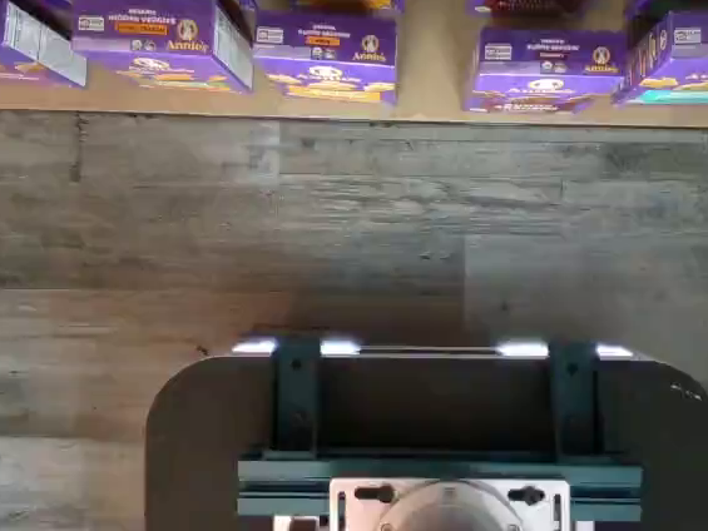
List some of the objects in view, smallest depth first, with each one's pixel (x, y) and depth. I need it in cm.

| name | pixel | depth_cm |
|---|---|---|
| purple snack box | [523, 72] | 73.4 |
| purple snack box | [312, 55] | 74.2 |

